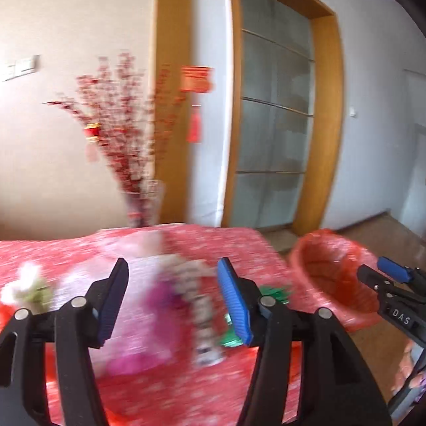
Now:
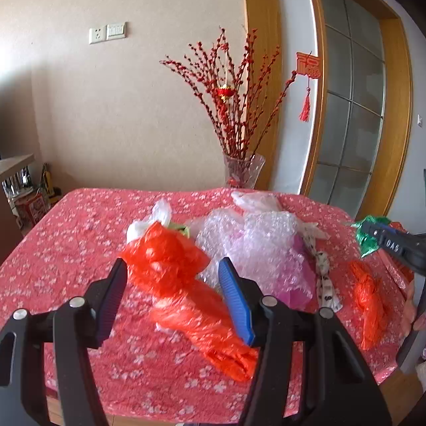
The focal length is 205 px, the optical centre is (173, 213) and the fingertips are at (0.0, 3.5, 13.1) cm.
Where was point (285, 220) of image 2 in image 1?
[146, 271]
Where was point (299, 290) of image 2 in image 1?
[143, 353]
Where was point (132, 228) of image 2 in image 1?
[6, 289]
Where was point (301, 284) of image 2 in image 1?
[148, 346]
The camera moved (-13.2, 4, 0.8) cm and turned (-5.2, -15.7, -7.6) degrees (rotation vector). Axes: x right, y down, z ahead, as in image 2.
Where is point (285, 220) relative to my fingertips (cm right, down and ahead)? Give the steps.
In image 1: (146, 271)
Lens distortion: too large to triangulate
Depth by eye ≈ 25.7 cm
Right of the camera ≈ 15.8 cm
Down from the camera ≈ 1.1 cm
Offset = (right, down, depth) − fingertips = (15.8, 1.1, 25.7) − (0.0, 3.5, 13.1) = (15.8, -2.4, 12.6) cm
Between the fingers? no
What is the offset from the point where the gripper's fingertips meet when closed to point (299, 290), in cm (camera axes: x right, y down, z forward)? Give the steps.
In image 1: (143, 353)
Lens distortion: too large to triangulate
Depth by eye ≈ 17.8 cm
Right of the camera ≈ 13.5 cm
Down from the camera ≈ 8.3 cm
Offset = (right, down, depth) − fingertips = (13.5, 8.3, 17.8) − (0.0, 3.5, 13.1) = (13.5, 4.8, 4.7) cm
Between the fingers? no
